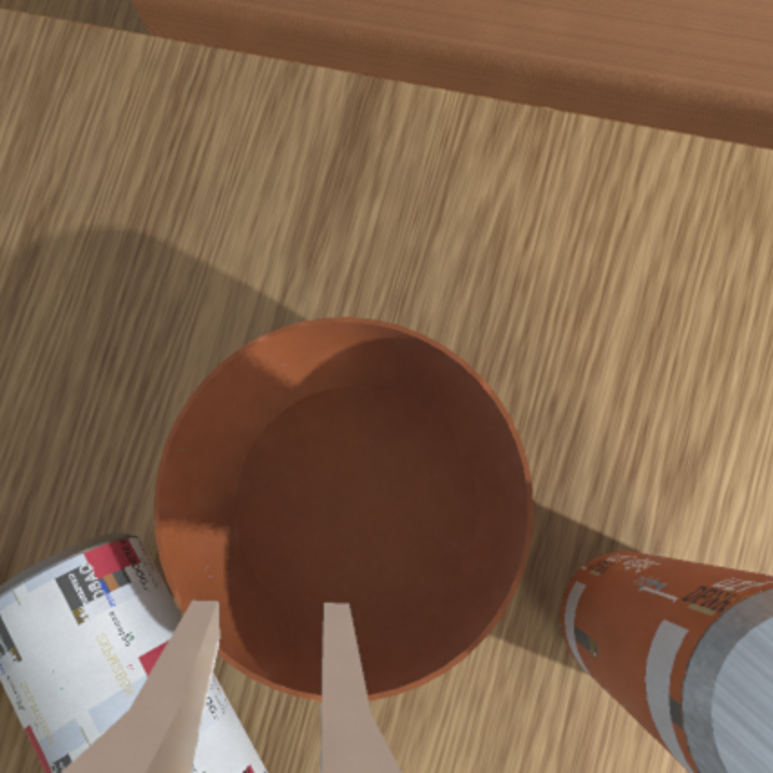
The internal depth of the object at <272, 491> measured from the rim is 0.051 m.
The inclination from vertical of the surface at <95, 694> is 73°.
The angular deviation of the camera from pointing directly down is 12°.
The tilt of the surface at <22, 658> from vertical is 77°.
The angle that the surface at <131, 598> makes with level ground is 61°.
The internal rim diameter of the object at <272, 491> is 0.127 m.
